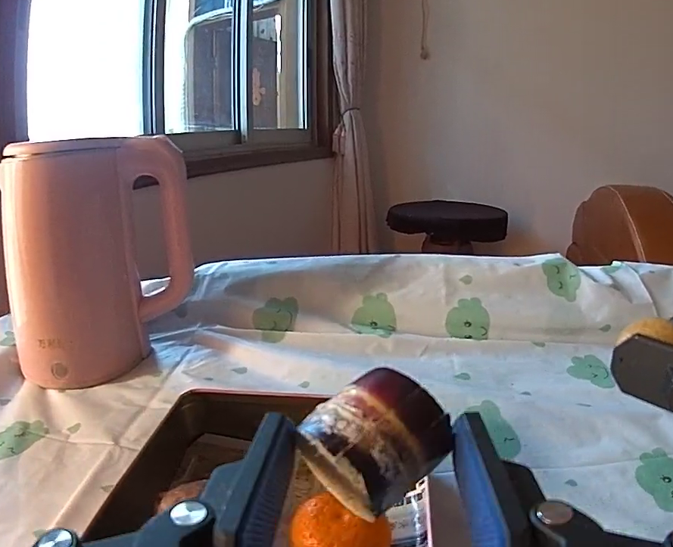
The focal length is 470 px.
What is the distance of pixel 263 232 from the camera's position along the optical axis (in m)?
1.945

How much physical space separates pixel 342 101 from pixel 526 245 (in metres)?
1.292

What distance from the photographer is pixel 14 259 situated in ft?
1.093

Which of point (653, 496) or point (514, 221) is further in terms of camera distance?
point (514, 221)

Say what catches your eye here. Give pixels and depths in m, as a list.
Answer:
- pink kettle (86, 259): 0.354 m

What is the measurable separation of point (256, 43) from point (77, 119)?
3.389 ft

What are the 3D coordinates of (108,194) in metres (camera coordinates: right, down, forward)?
(-0.196, -0.070, 0.360)

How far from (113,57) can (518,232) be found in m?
2.174

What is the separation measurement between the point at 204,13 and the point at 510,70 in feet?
5.314

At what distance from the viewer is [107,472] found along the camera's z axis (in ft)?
0.836

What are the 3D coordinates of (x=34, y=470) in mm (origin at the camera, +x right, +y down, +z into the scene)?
(-213, 130, 249)

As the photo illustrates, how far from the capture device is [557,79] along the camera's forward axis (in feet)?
7.084

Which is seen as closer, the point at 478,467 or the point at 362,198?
the point at 478,467

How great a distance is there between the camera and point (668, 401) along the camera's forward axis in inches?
3.89

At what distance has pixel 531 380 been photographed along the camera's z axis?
359mm

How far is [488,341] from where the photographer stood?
1.355ft

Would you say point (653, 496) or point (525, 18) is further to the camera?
point (525, 18)

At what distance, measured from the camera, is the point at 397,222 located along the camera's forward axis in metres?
2.186
